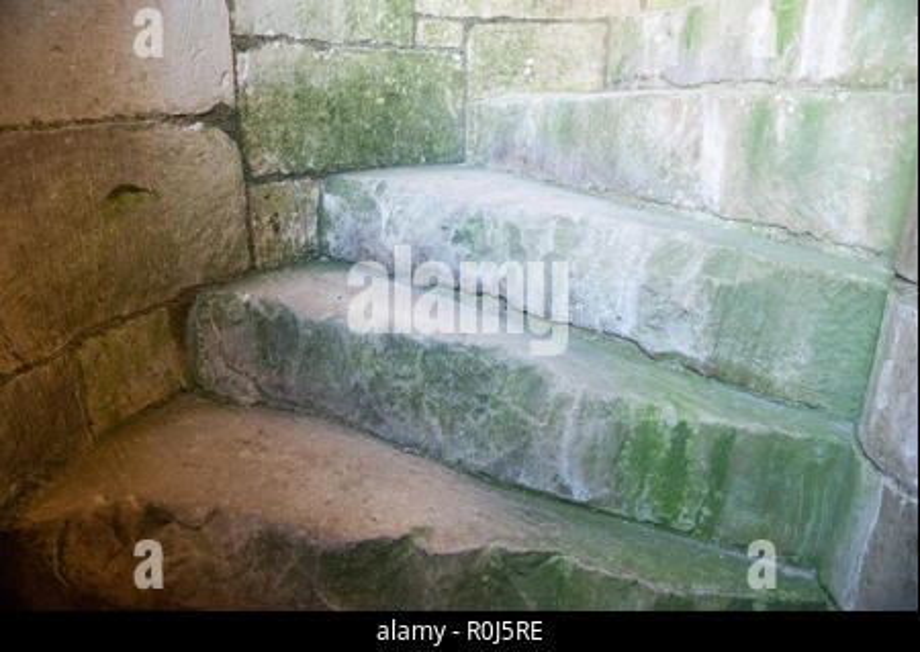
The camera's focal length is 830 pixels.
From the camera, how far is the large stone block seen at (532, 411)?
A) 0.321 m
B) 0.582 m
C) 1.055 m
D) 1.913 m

C

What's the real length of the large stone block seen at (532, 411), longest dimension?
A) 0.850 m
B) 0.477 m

A

